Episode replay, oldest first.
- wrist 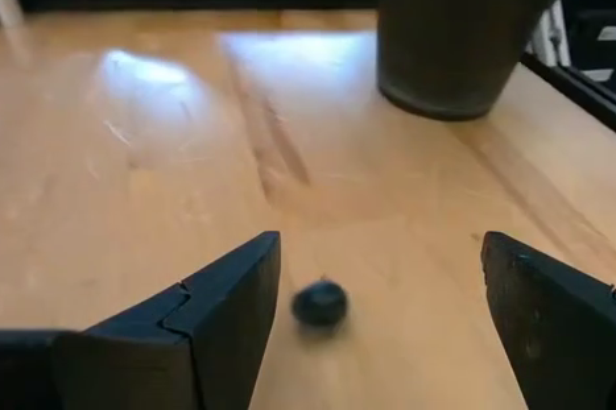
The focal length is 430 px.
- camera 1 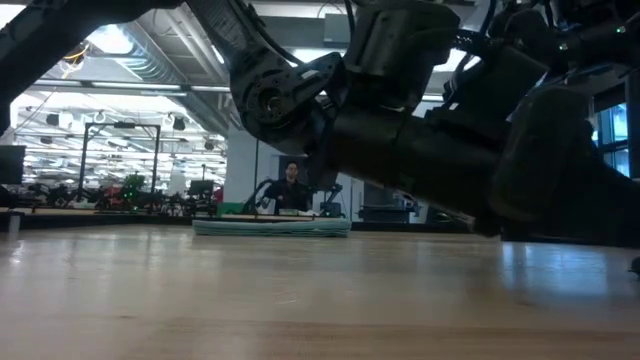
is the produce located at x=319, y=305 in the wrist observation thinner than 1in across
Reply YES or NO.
YES
